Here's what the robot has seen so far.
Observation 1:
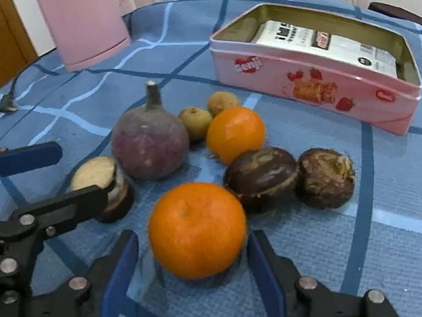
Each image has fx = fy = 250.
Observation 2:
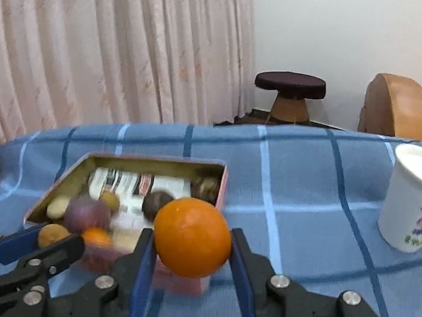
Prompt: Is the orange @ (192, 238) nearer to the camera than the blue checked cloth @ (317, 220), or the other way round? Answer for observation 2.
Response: The orange

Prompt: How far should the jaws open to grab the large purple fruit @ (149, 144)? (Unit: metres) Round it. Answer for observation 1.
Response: 0.05 m

